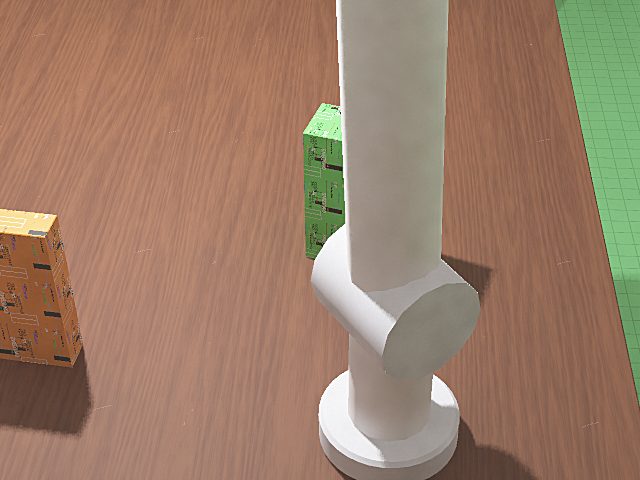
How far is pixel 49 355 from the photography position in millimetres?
1190

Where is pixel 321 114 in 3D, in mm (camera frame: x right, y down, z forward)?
(2, -135, 1242)

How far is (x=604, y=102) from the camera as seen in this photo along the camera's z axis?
3.270 meters

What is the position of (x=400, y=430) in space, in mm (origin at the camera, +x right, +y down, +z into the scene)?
(74, 176, 1065)

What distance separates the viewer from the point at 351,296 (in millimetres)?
973

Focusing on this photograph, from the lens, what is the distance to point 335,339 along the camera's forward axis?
122.5 centimetres

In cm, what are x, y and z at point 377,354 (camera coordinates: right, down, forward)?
(4.8, 9.5, 95.9)

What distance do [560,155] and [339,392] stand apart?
0.524m

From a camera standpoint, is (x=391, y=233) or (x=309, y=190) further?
(x=309, y=190)

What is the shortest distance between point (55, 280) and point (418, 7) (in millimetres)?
511

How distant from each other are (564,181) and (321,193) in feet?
1.144

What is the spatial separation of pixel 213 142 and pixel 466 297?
620 mm

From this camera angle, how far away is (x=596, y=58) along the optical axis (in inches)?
135.90

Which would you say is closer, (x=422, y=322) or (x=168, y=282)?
(x=422, y=322)

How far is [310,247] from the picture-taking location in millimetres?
1316

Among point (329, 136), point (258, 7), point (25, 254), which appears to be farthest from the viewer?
point (258, 7)

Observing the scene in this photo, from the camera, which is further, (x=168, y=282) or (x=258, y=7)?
(x=258, y=7)

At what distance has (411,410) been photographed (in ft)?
3.452

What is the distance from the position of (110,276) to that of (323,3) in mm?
675

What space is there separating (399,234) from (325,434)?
26.3cm

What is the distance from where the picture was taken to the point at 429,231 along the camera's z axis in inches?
36.31

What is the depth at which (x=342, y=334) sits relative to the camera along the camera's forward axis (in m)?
1.231

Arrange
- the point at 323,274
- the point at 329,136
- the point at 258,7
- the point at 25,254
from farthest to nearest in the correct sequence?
the point at 258,7 → the point at 329,136 → the point at 25,254 → the point at 323,274
